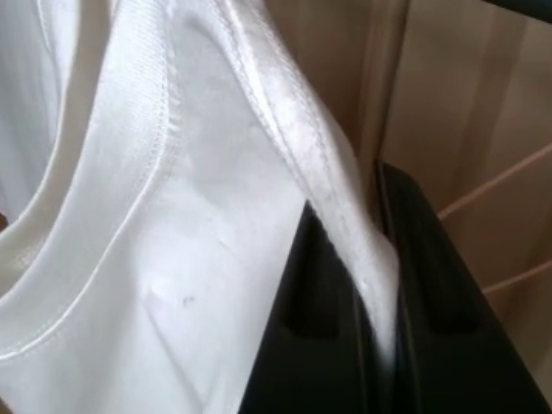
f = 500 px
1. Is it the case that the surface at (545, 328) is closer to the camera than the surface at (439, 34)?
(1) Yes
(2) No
2
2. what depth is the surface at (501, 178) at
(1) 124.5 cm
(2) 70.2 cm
2
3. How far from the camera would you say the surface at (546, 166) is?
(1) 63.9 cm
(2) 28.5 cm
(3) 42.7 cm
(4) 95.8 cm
1
